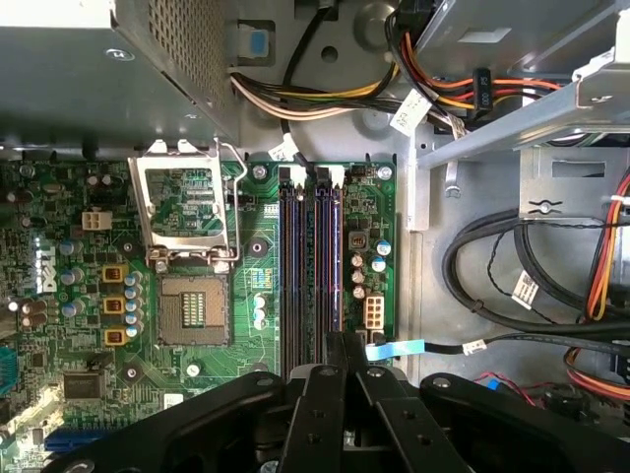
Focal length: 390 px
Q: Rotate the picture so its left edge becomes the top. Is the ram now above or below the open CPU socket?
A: Below
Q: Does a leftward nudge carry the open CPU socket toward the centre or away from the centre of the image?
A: Away from the centre
